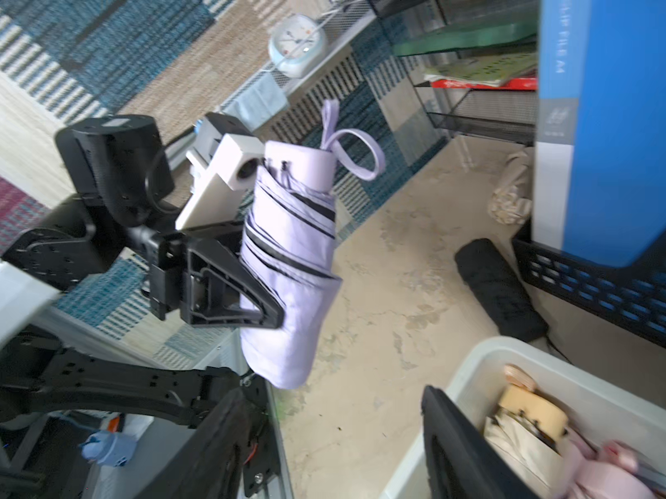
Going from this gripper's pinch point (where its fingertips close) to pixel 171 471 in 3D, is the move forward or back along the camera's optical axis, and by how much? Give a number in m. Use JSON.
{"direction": "back", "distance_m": 0.032}

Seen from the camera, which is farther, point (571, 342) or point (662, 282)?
point (571, 342)

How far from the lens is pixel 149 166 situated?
228 millimetres

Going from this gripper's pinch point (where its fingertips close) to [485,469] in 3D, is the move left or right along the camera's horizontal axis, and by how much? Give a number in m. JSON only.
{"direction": "right", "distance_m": 0.032}

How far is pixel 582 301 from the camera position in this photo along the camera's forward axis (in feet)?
1.141

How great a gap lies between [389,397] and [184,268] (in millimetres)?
356

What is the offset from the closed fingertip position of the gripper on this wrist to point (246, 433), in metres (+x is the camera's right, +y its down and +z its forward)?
(-0.031, 0.010, 0.002)

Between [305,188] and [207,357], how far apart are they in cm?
76.3

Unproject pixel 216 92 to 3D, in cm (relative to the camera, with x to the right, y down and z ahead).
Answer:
(-23.7, -29.7, 56.9)

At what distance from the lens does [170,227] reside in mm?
235

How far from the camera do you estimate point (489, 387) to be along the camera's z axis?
0.265 m

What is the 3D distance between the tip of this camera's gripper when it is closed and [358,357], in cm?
43.5

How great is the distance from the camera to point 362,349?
1.680 ft

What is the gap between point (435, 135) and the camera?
2.594 feet

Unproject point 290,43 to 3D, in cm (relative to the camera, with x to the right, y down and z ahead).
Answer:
(-7.9, -35.5, 51.5)

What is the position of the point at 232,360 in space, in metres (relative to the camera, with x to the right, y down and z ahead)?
(-0.250, 0.259, 0.705)

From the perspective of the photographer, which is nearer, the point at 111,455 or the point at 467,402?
the point at 467,402

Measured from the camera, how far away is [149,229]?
0.243m

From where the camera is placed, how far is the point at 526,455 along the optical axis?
0.225m

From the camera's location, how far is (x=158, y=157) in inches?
9.03

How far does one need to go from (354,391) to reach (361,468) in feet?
0.331

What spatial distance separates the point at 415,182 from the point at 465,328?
40.1 cm

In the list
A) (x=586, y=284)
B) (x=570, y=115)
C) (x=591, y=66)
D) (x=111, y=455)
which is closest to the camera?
(x=591, y=66)

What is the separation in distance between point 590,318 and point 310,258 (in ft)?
1.236

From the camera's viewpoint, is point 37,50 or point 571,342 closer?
point 571,342

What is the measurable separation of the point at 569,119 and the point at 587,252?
141mm

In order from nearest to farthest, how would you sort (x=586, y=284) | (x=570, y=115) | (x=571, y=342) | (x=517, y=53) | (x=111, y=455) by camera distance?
1. (x=570, y=115)
2. (x=586, y=284)
3. (x=571, y=342)
4. (x=517, y=53)
5. (x=111, y=455)
